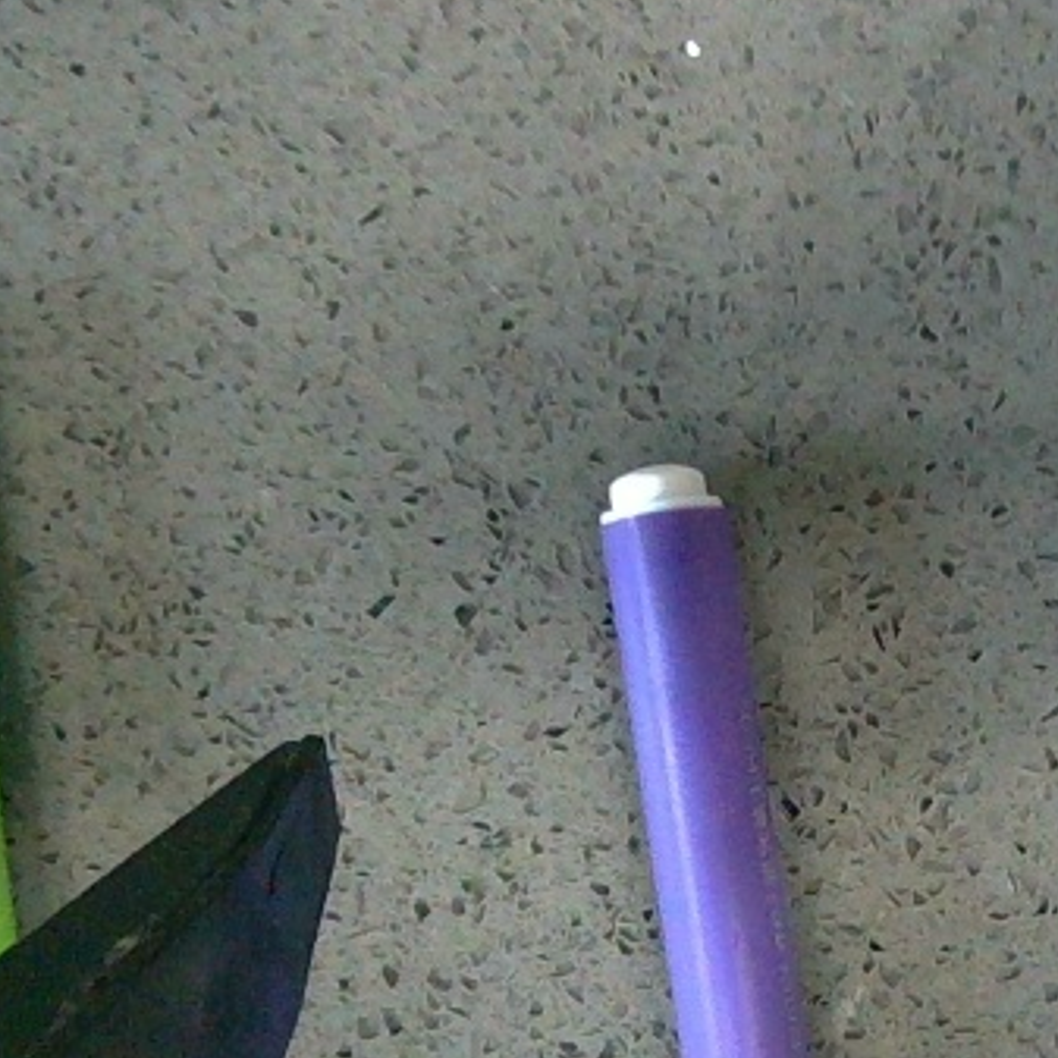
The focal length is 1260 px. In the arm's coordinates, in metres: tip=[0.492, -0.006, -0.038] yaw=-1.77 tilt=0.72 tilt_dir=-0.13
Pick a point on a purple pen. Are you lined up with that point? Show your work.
Purple pen: at (670, 544)
Where the gripper would land if lowered straight down: (802, 788)
Offset right in the picture ≈ -0.016 m
Offset up in the picture ≈ 0.028 m
Picture right, in the arm's axes = (cos(yaw), sin(yaw)) = (cos(-1.77), sin(-1.77)) = (-0.198, -0.980)
Picture up, in the arm's axes = (-sin(yaw), cos(yaw)) = (0.980, -0.198)
Move = offset right × picture right + offset up × picture up = -0.016 × (-0.198, -0.980) + 0.028 × (0.980, -0.198) = (0.031, 0.010) m
Goal = tip + move = (0.492, -0.006) + (0.031, 0.010) = (0.523, 0.004) m
Length of the move = √(0.031² + 0.010²) = 0.033 m
Lined up (within 0.02 m)? 0.033 ≥ 0.02, so no
